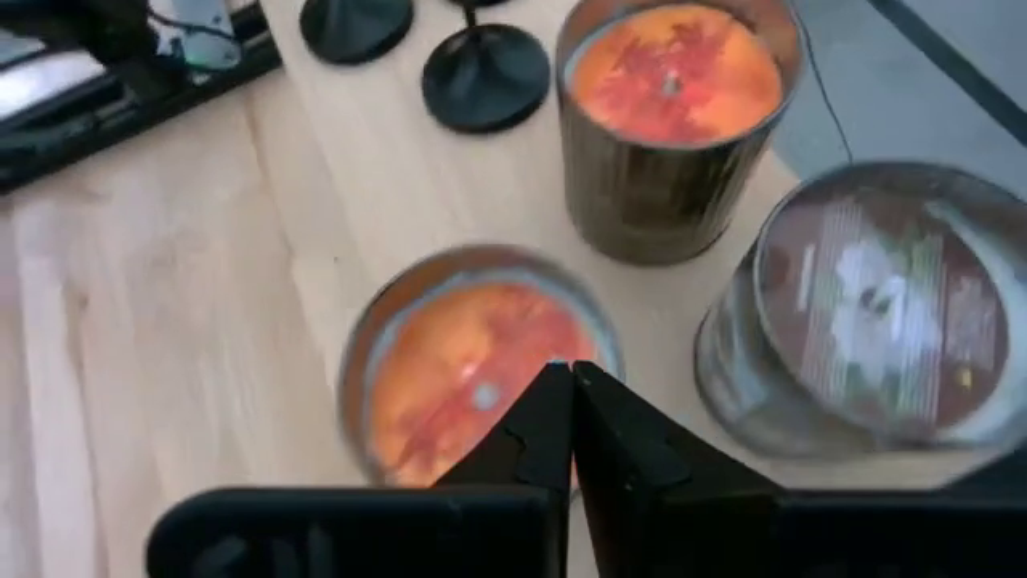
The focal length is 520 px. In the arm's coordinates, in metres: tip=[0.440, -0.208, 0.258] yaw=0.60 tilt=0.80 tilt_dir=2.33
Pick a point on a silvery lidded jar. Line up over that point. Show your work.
Silvery lidded jar: pixel (860, 313)
Spot straight below the gripper: (597, 481)
Offset right in the picture ≈ 0.077 m
Offset up in the picture ≈ 0.024 m
Picture right, in the arm's axes = (cos(yaw), sin(yaw)) = (cos(0.60), sin(0.60)) = (0.825, 0.565)
Picture up, in the arm's axes = (-sin(yaw), cos(yaw)) = (-0.565, 0.825)
Move = offset right × picture right + offset up × picture up = 0.077 × (0.825, 0.565) + 0.024 × (-0.565, 0.825) = (0.050, 0.063) m
New position = tip + move = (0.440, -0.208) + (0.050, 0.063) = (0.490, -0.145) m
Distance to move = √(0.050² + 0.063²) = 0.080 m
Lined up to begin with (within 0.02 m)? 0.080 ≥ 0.02, so no
